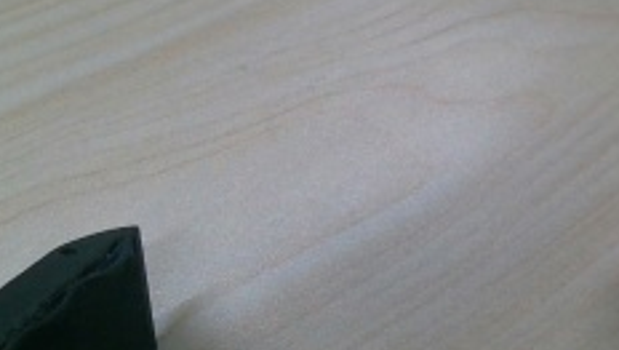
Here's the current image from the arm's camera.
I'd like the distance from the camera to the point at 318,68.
About 0.128 m.
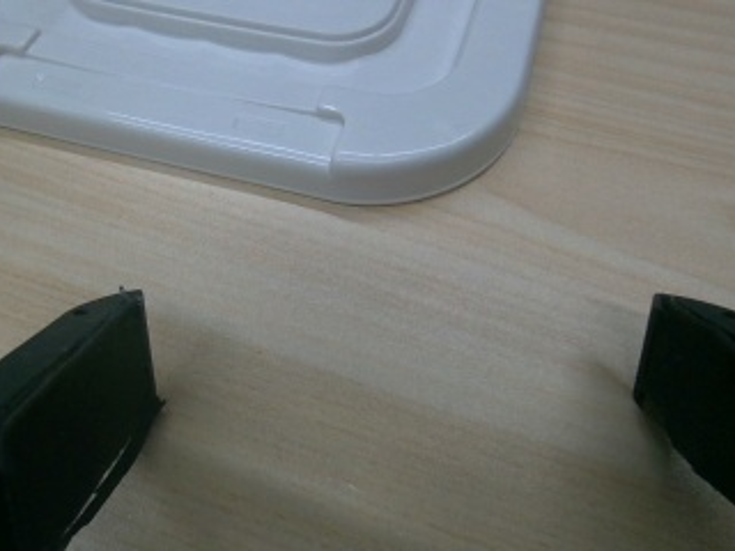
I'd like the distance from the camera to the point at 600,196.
About 0.120 m.
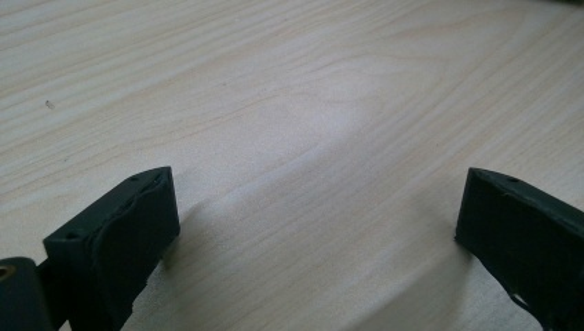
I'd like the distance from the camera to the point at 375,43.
About 0.136 m.
